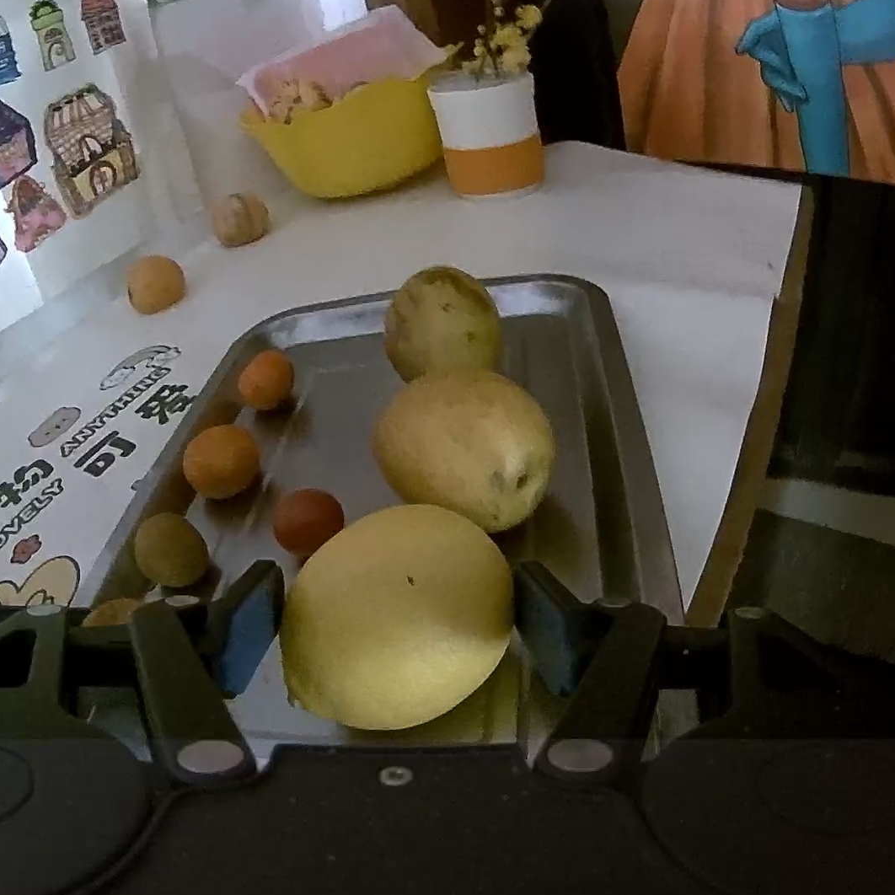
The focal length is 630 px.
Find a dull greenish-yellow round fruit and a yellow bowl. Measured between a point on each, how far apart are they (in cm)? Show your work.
Dull greenish-yellow round fruit: pixel (396, 620), depth ≈ 11.3 cm
Yellow bowl: pixel (377, 136), depth ≈ 47.4 cm
Gap in the image plane ≈ 26.7 cm
Depth gap = 47.4 - 11.3 = 36.1 cm
Straight-line distance = sqrt(gap in the image plane^2 + depth gap^2) = sqrt(26.7^2 + 36.1^2) = 44.9 cm
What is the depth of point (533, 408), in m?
0.188
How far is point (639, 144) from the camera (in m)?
0.720
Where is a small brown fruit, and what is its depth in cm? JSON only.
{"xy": [158, 285], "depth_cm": 44.1}
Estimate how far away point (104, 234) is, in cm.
47.3
